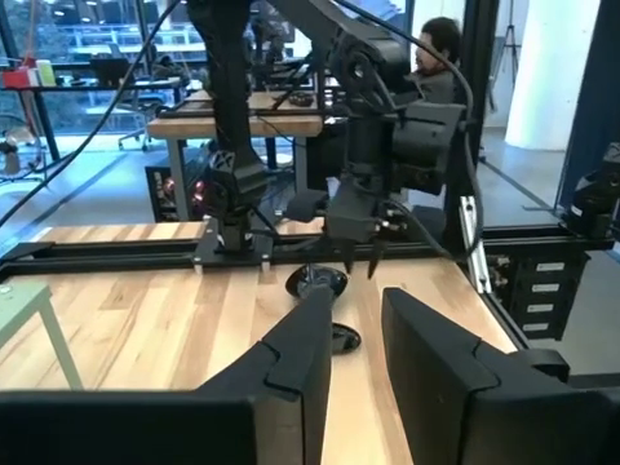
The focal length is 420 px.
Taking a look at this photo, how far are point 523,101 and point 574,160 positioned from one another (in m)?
1.427

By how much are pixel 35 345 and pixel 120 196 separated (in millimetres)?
3222

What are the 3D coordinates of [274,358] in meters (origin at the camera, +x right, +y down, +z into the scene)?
(-0.006, 0.020, 0.068)

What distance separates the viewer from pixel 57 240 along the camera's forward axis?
0.792 metres

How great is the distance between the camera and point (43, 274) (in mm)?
682

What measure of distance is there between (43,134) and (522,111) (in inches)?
191.40

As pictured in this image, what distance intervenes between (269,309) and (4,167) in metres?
4.462

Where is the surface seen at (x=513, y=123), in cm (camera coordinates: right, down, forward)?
(208.1, -111.5, 421.6)

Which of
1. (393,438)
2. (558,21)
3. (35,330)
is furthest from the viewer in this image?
(558,21)

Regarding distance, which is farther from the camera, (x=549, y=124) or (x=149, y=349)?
(x=549, y=124)

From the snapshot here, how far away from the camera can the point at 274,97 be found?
2337mm

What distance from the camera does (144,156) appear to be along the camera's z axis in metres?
4.521

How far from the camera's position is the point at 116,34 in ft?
13.786

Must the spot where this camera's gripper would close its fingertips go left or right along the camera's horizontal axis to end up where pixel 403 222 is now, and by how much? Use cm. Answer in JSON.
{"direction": "right", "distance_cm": 9.8}

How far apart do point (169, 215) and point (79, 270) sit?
1.969 metres

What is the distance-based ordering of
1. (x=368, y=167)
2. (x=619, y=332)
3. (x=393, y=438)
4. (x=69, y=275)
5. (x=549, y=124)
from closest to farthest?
(x=393, y=438) < (x=368, y=167) < (x=69, y=275) < (x=619, y=332) < (x=549, y=124)

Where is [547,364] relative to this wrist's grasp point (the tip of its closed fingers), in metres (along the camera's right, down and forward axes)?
(0.249, 0.126, 0.342)

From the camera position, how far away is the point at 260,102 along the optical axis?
2.275m

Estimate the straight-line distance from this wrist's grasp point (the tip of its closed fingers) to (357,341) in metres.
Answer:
0.409

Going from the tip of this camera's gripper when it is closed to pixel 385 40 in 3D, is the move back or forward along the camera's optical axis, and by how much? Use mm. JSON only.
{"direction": "forward", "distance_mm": 333}

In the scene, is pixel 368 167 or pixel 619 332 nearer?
pixel 368 167

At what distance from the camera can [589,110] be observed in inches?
107.65

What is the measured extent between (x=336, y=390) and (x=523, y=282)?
17.58 inches

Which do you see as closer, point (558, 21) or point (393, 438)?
point (393, 438)

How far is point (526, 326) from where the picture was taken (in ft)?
2.469

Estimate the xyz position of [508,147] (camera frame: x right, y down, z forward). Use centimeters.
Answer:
(215.7, -91.9, 448.8)

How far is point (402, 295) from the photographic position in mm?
101
